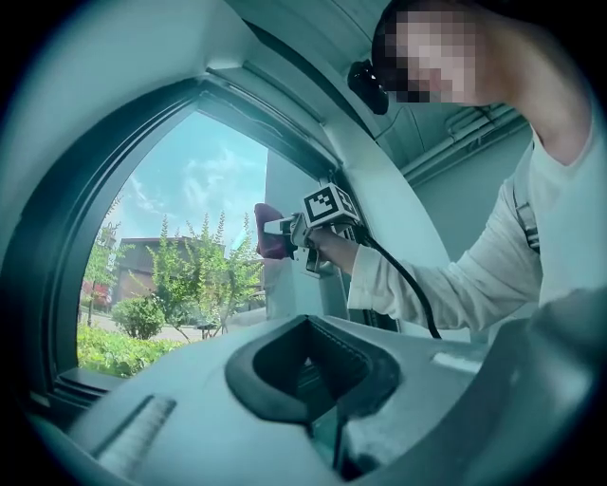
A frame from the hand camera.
Which is the more faraway one, the spot at (426, 231) or the spot at (414, 142)?
Answer:
The spot at (414, 142)
depth from camera for the spot at (361, 259)
Answer:
227 mm
What's the depth to the spot at (419, 185)?
Answer:
1691 mm
depth from camera for the spot at (332, 240)
Answer:
257 mm
i need the depth for the spot at (310, 253)
Answer:
262 mm
Range to the spot at (368, 191)?
Answer:
589 mm
